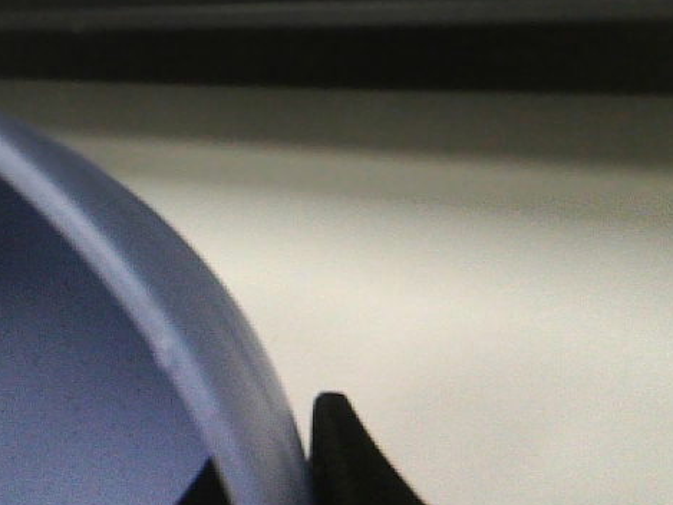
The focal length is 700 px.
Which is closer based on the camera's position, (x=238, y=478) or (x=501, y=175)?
(x=238, y=478)

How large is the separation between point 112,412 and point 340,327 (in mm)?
198

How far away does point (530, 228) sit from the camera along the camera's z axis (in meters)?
0.305

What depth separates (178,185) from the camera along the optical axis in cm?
36.2

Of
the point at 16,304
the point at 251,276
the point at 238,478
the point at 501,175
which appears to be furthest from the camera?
the point at 251,276

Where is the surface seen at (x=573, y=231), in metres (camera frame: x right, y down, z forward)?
(0.098, -0.009, 0.299)

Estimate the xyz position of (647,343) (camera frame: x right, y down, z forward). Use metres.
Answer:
(0.127, 0.037, 0.297)

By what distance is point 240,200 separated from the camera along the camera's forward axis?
0.351m

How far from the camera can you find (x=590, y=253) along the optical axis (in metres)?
0.298

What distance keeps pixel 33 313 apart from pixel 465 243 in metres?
0.207

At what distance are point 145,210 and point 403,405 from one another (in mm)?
246

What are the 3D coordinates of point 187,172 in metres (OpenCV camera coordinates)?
(-0.077, -0.041, 0.359)

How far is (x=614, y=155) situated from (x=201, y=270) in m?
0.220

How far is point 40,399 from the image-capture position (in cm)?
15.4

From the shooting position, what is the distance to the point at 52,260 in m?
0.145

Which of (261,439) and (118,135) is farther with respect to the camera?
(118,135)

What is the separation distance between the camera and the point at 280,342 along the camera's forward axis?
0.356 metres

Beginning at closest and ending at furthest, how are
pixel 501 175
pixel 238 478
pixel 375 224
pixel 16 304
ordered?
pixel 238 478 → pixel 16 304 → pixel 501 175 → pixel 375 224

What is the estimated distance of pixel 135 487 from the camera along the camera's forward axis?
15.1 cm

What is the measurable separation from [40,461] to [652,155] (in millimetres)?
243

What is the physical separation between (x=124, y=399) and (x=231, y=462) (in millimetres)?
77

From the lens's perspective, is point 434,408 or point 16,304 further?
point 434,408

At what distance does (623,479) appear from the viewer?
31.1 cm
